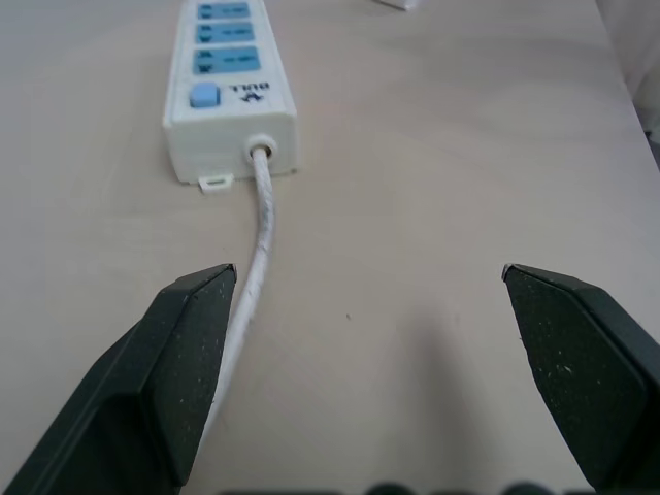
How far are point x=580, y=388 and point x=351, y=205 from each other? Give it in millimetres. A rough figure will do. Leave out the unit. 122
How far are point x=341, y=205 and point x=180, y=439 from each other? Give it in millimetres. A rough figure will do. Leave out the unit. 127
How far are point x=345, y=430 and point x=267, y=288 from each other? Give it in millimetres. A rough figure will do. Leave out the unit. 57
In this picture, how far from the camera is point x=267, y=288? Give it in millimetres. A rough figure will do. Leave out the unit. 148
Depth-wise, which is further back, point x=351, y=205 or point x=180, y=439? point x=351, y=205
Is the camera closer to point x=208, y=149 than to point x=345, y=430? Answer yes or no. no
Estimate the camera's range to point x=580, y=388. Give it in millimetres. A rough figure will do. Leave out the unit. 72
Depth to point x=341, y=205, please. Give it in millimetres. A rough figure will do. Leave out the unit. 181
